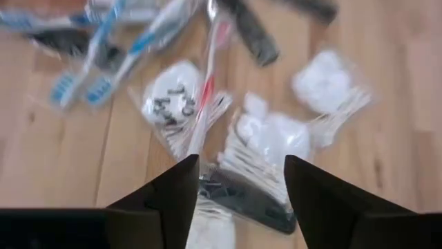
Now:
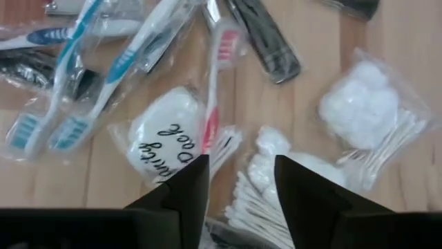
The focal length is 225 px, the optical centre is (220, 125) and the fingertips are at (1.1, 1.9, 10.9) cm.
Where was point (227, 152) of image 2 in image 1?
[220, 110]
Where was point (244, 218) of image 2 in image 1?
[231, 160]
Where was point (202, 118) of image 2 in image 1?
[201, 82]
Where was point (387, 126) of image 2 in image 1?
[342, 96]
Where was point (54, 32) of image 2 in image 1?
[91, 17]
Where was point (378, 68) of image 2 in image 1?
[336, 55]
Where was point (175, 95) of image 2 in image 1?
[182, 65]
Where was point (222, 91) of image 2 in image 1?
[217, 65]
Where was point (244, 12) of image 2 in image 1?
[237, 10]
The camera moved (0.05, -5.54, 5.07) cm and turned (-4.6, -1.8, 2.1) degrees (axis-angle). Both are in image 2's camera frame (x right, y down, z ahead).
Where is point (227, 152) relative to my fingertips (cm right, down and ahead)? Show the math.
Same point in image 1: (220, 110)
Lens distortion: small
Without the rotation = (220, 110) rotated by (4.6, 1.8, -2.1) degrees = (226, 92)
Disparity in y = 92 - 152 = -60 px
Pixels from centre = 92 - 125 = -33 px
Depth = (focal length × move down - pixels from centre × move ahead) / disparity = (225 × (-5.54) - (-33) × 5.07) / (-60) = (-1246.5 - (-167.31)) / (-60) = -1079.19 / (-60) = 18.0 cm
Right of the camera = (x - centre x) × depth / focal length = (227 - 220) × 18.0 / 225 = 0.6 cm
Down from the camera = (y - centre y) × depth / focal length = (152 - 125) × 18.0 / 225 = 2.2 cm
Offset = (right, down, depth) - fingertips = (0.6, 2.2, 18.0) - (1.1, 1.9, 10.9) = (-0.5, 0.3, 7.1) cm
Would the fingertips close on that exact spot? no
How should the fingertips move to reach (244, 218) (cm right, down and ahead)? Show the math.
Same point in image 1: (231, 160)
Lens distortion: small
Without the rotation = (231, 160) rotated by (4.6, 1.8, -2.1) degrees = (239, 141)
Disparity in y = 141 - 218 = -77 px
Pixels from centre = 141 - 125 = 16 px
Depth = (focal length × move down - pixels from centre × move ahead) / disparity = (225 × (-5.54) - 16 × 5.07) / (-77) = (-1246.5 - 81.12) / (-77) = -1327.62 / (-77) = 17.2 cm
Right of the camera = (x - centre x) × depth / focal length = (244 - 220) × 17.2 / 225 = 1.8 cm
Down from the camera = (y - centre y) × depth / focal length = (218 - 125) × 17.2 / 225 = 7.1 cm
Offset = (right, down, depth) - fingertips = (1.8, 7.1, 17.2) - (1.1, 1.9, 10.9) = (0.7, 5.2, 6.3) cm
Would the fingertips close on that exact spot? no
